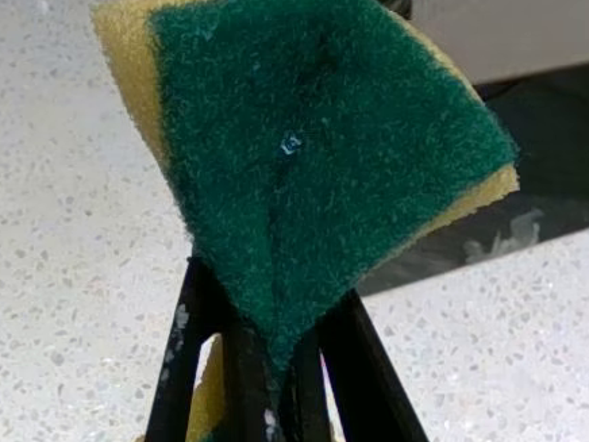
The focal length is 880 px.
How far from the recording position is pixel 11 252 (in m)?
0.36

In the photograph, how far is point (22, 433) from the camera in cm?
31.5

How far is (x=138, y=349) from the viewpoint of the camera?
337mm

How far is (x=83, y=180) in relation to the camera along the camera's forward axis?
380 mm

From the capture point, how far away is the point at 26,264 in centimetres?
35.5

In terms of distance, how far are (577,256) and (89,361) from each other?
0.20 meters

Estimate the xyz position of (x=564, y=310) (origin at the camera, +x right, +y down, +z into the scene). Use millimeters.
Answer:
(104, 36, 359)

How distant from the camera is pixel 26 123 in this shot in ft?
1.30

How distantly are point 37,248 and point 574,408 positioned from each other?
221mm

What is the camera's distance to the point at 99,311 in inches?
13.60

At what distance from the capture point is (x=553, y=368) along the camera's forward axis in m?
0.34

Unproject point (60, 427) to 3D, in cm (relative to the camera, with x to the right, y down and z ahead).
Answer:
(-8.8, 7.7, 31.7)
